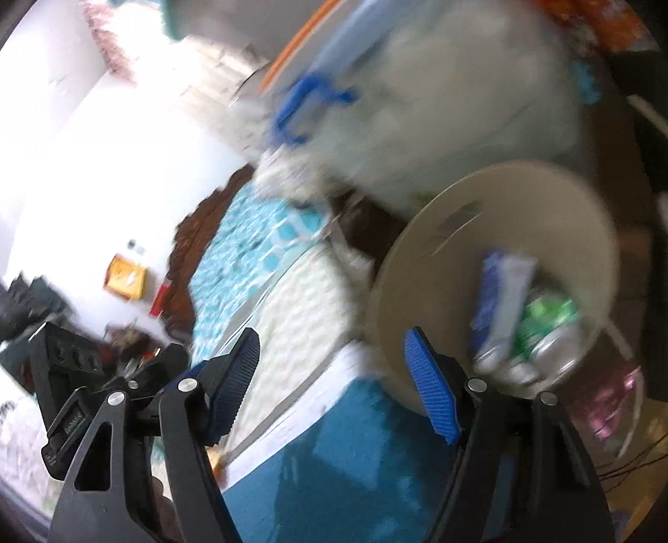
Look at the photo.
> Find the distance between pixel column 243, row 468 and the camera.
276 mm
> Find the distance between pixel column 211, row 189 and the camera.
2236 mm
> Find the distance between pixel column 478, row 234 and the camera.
270 mm
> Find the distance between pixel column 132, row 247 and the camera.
1964 mm
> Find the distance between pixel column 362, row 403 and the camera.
191 mm
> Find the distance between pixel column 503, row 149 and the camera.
200 mm
